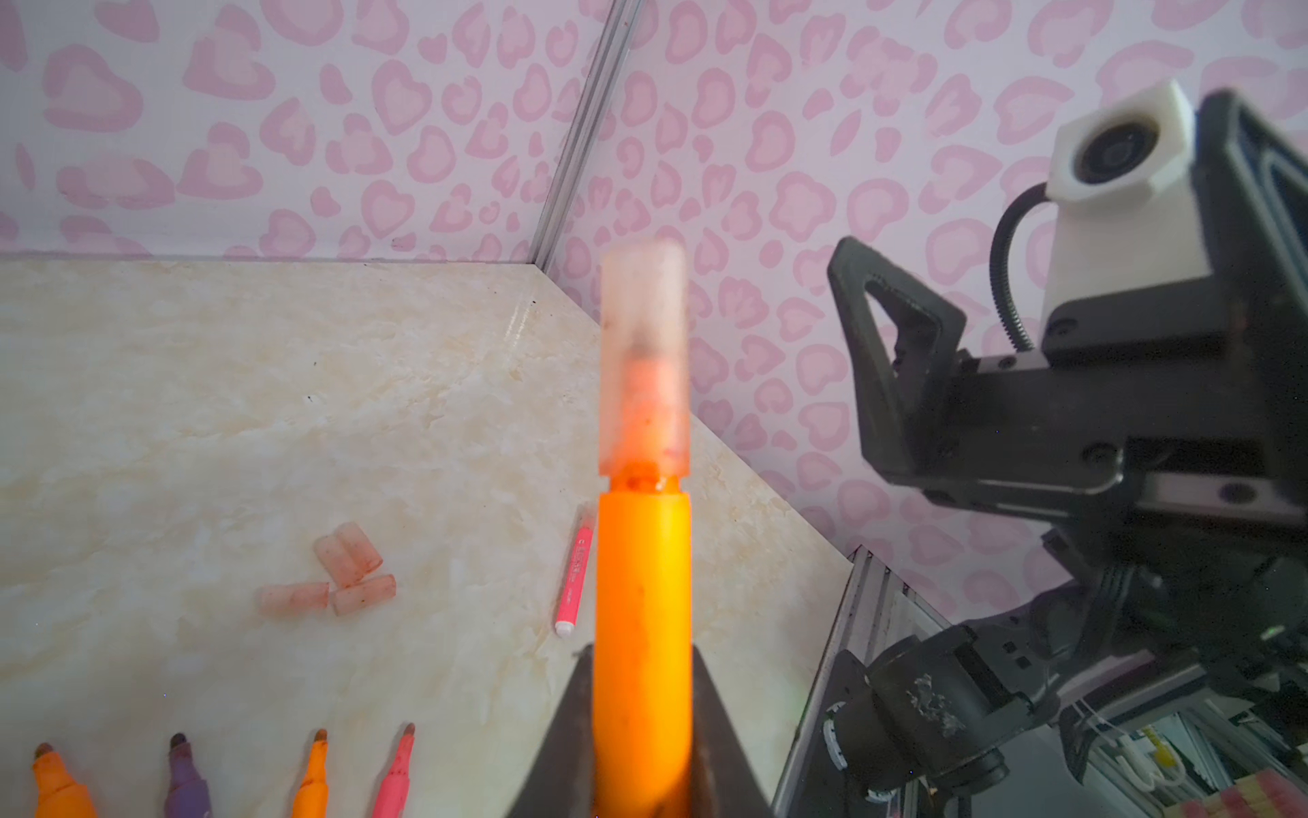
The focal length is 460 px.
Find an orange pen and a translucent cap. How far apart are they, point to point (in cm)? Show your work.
Orange pen: at (642, 566), depth ~ 6.7 cm
Translucent cap: at (661, 384), depth ~ 7.1 cm
Offset in the image plane ~ 2.5 cm
Depth offset = 7.1 - 6.7 = 0.4 cm
Total distance = sqrt(offset in the image plane**2 + depth offset**2) = sqrt(2.5**2 + 0.4**2) = 2.5 cm
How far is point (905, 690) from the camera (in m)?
0.33
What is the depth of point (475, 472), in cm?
44.6
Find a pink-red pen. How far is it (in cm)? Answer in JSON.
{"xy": [397, 774], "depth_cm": 25.5}
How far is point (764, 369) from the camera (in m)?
0.71
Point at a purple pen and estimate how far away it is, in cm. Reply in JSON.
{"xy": [188, 791], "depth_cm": 21.5}
